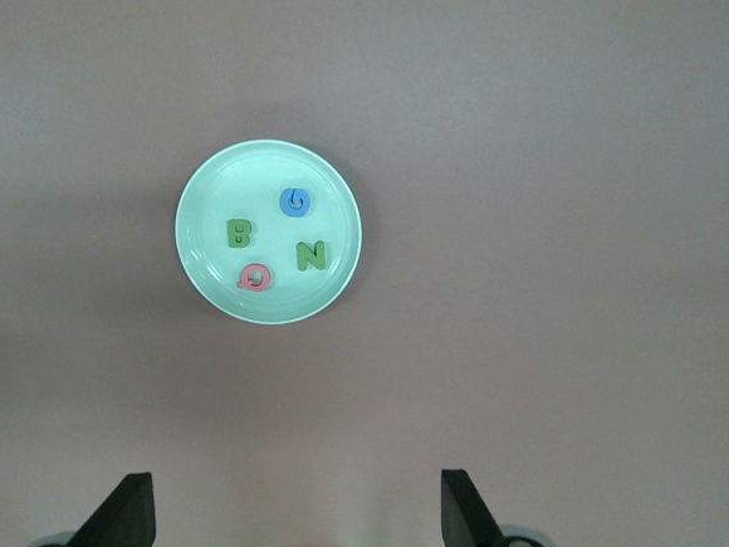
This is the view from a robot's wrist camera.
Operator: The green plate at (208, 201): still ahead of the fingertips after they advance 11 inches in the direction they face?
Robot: yes
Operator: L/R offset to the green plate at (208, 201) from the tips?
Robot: 4.6 inches to the left
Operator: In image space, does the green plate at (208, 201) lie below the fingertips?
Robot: no
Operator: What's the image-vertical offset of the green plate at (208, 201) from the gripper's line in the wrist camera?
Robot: 4.9 inches up
